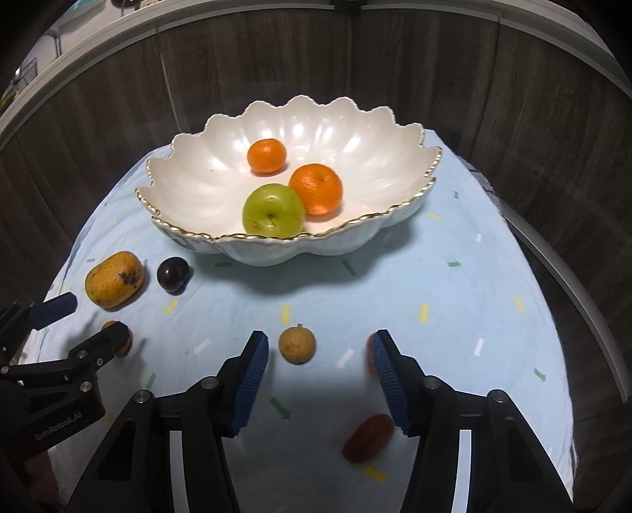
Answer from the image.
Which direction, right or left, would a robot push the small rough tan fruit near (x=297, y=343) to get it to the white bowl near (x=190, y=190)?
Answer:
Left
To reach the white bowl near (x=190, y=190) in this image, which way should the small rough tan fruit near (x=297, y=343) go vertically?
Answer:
Up
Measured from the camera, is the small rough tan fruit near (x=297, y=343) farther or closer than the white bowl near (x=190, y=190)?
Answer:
Closer
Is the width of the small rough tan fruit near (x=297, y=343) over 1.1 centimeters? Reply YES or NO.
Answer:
YES
